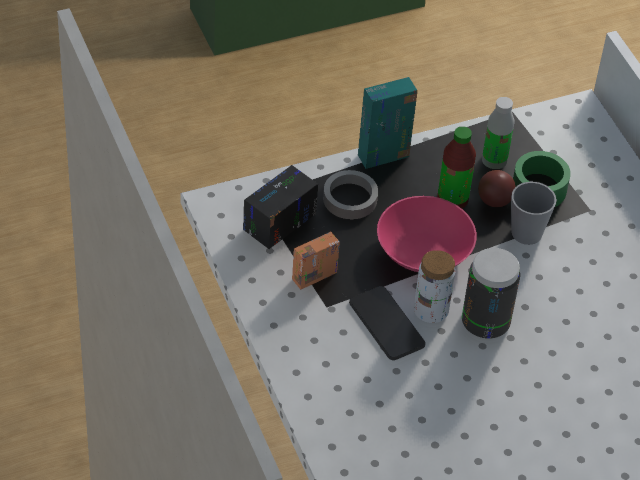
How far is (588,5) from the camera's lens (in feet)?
17.003

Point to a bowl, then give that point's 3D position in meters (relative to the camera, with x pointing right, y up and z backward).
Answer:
[425, 230], at (0.187, 0.017, -3.352)

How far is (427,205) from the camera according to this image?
10.995ft

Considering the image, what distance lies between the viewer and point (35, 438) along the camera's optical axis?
4.149 m

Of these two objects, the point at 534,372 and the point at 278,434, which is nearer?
the point at 534,372

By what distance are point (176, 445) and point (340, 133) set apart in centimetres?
197.5

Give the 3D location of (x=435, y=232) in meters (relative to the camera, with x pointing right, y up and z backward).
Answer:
(0.204, 0.013, -3.349)

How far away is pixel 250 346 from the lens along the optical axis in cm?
317.9

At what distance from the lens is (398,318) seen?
10.540 ft

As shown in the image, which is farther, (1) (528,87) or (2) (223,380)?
(1) (528,87)

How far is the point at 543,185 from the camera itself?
331.7cm

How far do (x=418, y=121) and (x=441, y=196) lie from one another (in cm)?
148.8

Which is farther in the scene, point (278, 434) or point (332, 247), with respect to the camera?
point (278, 434)

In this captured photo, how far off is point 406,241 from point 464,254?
0.111 metres

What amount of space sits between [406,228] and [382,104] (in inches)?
8.77

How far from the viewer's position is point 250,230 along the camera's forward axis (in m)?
3.319

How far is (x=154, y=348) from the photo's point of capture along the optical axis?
2.917 metres

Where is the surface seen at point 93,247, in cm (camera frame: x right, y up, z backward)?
(-38.4, -1.3, -320.9)
